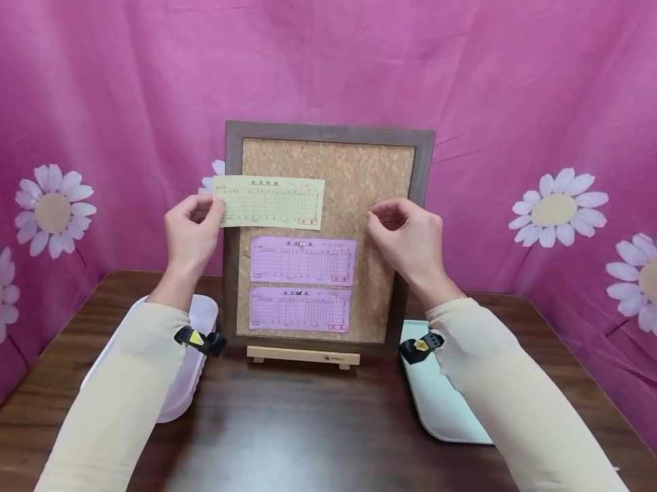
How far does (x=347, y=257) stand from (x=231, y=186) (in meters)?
0.215

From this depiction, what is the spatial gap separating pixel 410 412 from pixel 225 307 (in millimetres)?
354

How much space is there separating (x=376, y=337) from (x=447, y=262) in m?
0.304

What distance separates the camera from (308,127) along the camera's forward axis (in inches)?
17.91

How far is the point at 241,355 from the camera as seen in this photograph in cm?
56.6

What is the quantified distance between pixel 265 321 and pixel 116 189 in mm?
411

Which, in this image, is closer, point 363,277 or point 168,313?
point 168,313

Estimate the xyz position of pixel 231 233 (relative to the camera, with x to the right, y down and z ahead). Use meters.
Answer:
(-0.151, -0.022, 0.477)

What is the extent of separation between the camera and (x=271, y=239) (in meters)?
0.491

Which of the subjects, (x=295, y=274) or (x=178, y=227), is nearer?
(x=178, y=227)

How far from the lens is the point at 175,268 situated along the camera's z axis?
1.212 ft

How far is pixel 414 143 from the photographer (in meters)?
0.473

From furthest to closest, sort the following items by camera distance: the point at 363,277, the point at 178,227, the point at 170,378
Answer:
the point at 363,277
the point at 178,227
the point at 170,378

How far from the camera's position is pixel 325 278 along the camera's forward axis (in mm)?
512

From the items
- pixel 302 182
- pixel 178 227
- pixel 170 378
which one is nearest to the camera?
pixel 170 378

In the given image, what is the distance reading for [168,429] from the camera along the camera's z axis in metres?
0.443

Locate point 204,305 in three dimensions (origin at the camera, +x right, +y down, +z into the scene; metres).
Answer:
(-0.242, 0.129, 0.589)

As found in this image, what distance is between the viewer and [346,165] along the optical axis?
0.475m

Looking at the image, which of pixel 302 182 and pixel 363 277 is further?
pixel 363 277

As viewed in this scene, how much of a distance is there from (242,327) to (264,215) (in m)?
0.216

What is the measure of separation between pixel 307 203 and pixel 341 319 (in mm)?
221

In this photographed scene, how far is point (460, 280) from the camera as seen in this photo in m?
0.790

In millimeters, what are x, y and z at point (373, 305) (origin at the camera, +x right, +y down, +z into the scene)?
(73, 108, 531)
